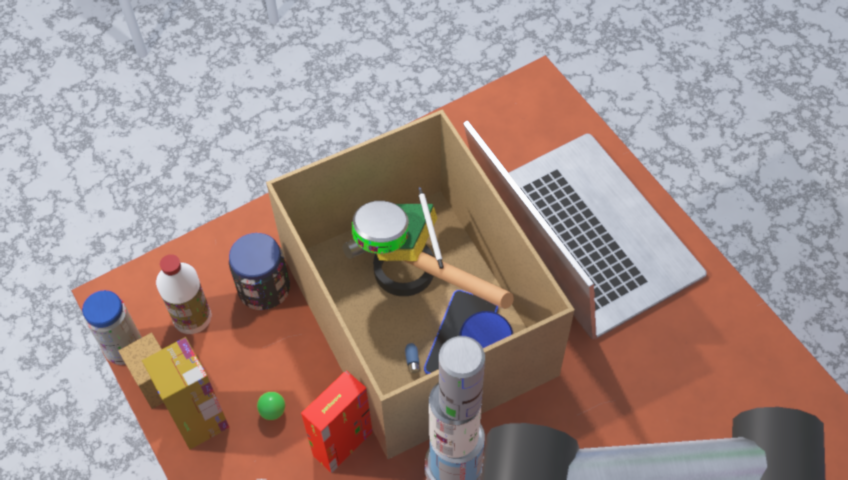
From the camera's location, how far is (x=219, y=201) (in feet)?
9.199

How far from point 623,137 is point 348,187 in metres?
1.321

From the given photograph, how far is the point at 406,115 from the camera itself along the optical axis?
2.942 metres

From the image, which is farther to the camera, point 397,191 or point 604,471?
point 397,191

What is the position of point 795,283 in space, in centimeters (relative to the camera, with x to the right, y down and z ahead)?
(90.1, 10.5, 265.7)

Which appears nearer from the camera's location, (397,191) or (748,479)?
(748,479)

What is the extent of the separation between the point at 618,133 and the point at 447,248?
119.9 cm

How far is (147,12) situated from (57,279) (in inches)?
34.92

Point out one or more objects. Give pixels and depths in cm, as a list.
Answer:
- jar (110, 324): 162.8 cm
- ball (271, 405): 165.5 cm

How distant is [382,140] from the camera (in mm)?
1700

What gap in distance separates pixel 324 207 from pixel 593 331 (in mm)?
472

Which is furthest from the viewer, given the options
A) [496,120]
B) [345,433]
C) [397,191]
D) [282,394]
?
[496,120]

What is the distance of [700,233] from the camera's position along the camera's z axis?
1.853m

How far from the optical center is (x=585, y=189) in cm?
188.9

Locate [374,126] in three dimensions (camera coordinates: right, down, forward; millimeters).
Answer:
(-132, -303, 2924)

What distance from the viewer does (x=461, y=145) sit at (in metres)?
1.685

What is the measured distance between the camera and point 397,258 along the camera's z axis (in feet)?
5.581

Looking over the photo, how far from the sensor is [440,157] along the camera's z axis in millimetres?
1816
